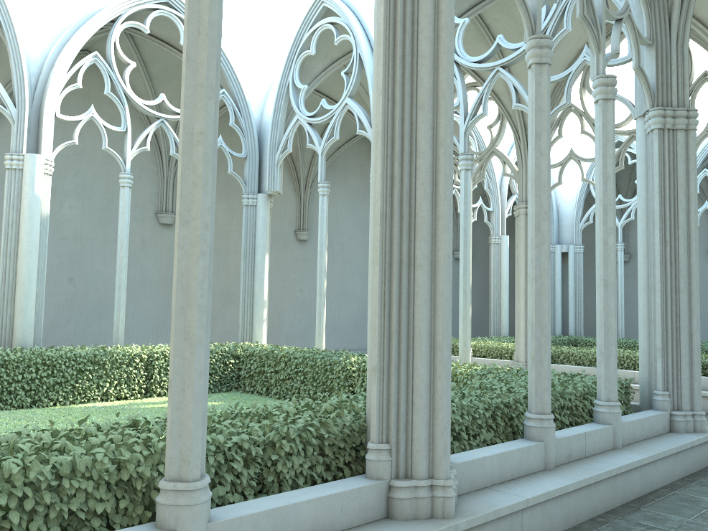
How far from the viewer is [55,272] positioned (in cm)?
1478

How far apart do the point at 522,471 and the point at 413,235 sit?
7.35 feet

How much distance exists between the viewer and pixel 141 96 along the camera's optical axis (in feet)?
52.6

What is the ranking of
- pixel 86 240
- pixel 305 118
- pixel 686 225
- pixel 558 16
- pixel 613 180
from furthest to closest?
pixel 86 240 → pixel 305 118 → pixel 558 16 → pixel 686 225 → pixel 613 180

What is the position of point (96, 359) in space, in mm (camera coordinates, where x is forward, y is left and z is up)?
(10130, 4100, -1503)

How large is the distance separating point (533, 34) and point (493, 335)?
48.9 ft

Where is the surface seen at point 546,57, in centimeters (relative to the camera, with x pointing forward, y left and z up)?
(554, -167, 182)

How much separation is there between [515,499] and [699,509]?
2190mm

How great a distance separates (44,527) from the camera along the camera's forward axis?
295 centimetres

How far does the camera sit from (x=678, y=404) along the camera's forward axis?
23.7 feet

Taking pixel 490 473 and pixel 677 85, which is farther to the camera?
pixel 677 85

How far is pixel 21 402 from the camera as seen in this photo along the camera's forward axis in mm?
9332

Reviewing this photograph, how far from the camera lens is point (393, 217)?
13.6ft

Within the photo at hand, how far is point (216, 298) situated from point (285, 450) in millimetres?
14078

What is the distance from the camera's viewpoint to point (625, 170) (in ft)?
79.7

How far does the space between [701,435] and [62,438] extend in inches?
254

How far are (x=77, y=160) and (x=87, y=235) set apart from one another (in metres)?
1.82

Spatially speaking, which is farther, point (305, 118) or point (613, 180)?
point (305, 118)

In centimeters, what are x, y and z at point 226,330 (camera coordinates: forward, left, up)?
(1791, 359, -183)

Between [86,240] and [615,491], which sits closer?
[615,491]

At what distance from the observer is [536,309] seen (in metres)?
5.41

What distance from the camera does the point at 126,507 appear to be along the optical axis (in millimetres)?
3417

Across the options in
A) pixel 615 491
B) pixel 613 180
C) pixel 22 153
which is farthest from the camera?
pixel 22 153
